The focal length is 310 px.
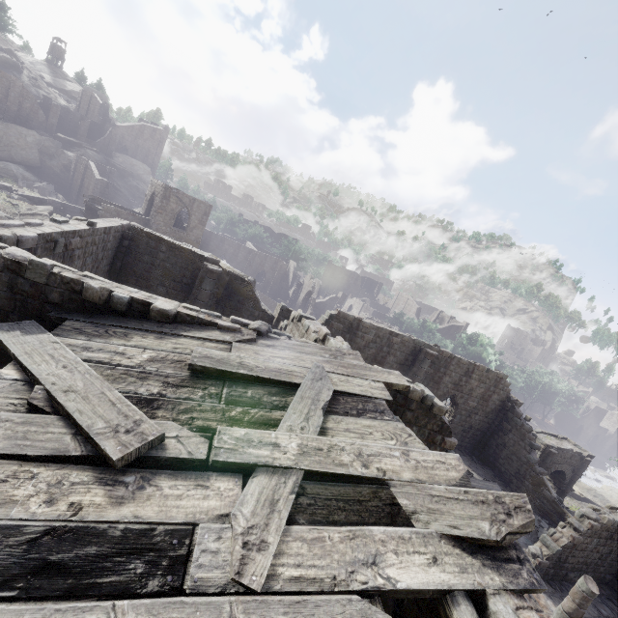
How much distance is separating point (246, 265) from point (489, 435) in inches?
1704

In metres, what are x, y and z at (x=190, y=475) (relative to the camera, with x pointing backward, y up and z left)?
(-4.10, -2.21, 1.57)

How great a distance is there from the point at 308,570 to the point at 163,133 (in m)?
85.8

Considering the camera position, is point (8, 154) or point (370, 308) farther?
point (370, 308)

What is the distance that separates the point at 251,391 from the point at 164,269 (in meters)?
12.4

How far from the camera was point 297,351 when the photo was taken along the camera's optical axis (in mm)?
7863

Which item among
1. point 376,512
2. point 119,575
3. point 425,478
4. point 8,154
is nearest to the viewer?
point 119,575

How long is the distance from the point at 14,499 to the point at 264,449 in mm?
2840

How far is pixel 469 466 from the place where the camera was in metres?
22.5

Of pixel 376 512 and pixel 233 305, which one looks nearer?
pixel 376 512

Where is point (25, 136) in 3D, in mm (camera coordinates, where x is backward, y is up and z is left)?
(-50188, 27995, 46031)

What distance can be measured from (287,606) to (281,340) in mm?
5565

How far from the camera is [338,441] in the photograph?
17.0 feet

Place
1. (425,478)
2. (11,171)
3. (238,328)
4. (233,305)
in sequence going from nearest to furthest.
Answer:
(425,478)
(238,328)
(233,305)
(11,171)

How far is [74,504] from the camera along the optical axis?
347cm

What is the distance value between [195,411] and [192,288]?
1262cm

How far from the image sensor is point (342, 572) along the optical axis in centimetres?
353

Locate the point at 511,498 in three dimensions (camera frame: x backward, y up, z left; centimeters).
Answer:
(-447, -275, -293)

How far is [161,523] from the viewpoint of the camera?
140 inches

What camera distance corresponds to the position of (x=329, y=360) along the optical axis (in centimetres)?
785

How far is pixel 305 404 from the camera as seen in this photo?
19.2 feet

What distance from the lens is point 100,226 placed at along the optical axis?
12320 mm

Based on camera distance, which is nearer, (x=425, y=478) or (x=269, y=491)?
(x=269, y=491)
